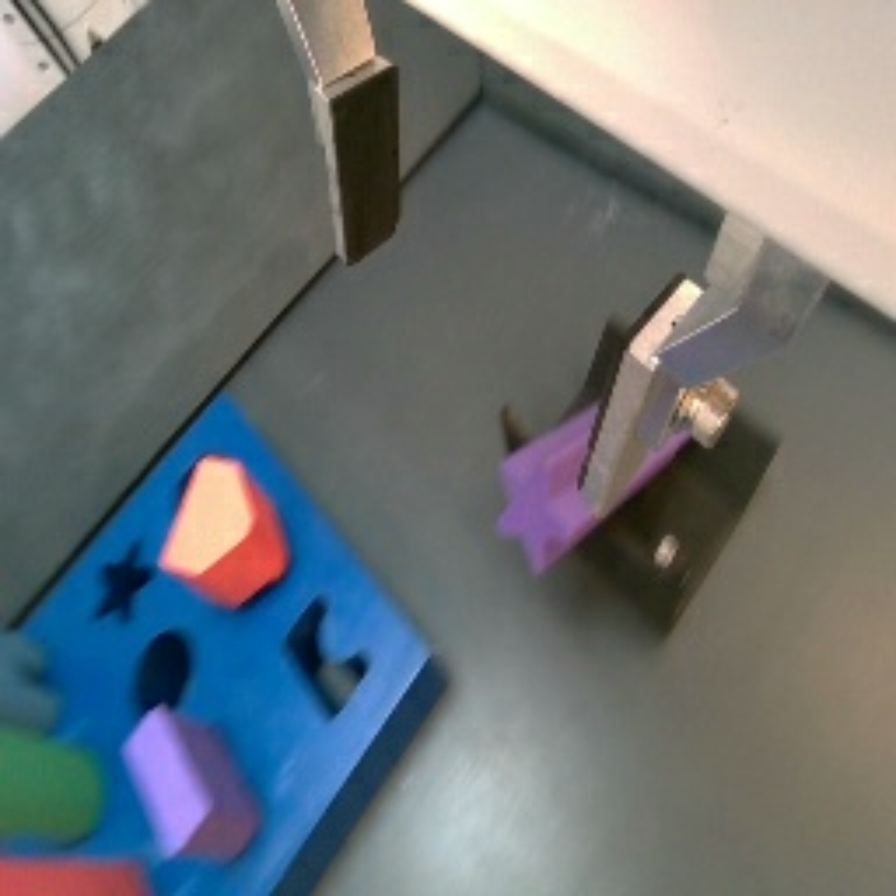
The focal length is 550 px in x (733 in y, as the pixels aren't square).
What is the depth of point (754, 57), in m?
0.061
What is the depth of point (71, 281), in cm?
43.5
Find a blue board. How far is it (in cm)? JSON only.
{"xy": [313, 768], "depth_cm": 29.3}
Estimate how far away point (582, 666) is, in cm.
32.8
